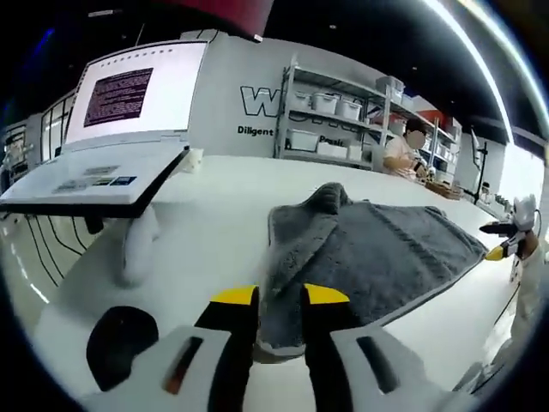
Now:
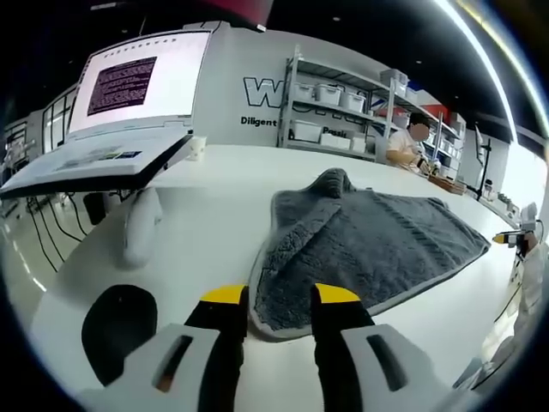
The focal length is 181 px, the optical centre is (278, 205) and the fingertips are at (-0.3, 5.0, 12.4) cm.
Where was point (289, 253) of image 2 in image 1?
[288, 273]
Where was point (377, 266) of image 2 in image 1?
[374, 282]
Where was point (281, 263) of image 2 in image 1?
[282, 283]
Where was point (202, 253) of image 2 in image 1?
[199, 272]
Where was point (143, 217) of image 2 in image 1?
[141, 235]
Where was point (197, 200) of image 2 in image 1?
[194, 216]
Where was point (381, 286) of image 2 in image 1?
[377, 302]
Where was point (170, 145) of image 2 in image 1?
[166, 165]
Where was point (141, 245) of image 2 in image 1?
[140, 263]
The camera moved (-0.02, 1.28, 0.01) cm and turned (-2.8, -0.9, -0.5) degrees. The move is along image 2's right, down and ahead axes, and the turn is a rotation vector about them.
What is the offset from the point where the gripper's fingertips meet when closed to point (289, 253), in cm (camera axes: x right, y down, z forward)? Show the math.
Match in image 1: (288, 273)
Lens distortion: too large to triangulate
Depth by eye ~ 19.5 cm
Right of the camera ~ 1.3 cm
Down from the camera ~ 5.3 cm
Offset = (right, down, depth) - fingertips = (1.3, 5.3, 19.5) - (-0.3, 5.0, 12.4) = (1.6, 0.3, 7.1) cm
Between the fingers? no
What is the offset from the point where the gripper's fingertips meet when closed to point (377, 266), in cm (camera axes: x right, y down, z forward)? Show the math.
Match in image 1: (374, 282)
Lens distortion: too large to triangulate
Depth by eye ~ 19.2 cm
Right of the camera ~ 12.4 cm
Down from the camera ~ 7.6 cm
Offset = (right, down, depth) - fingertips = (12.4, 7.6, 19.2) - (-0.3, 5.0, 12.4) = (12.7, 2.6, 6.8) cm
Between the fingers? no
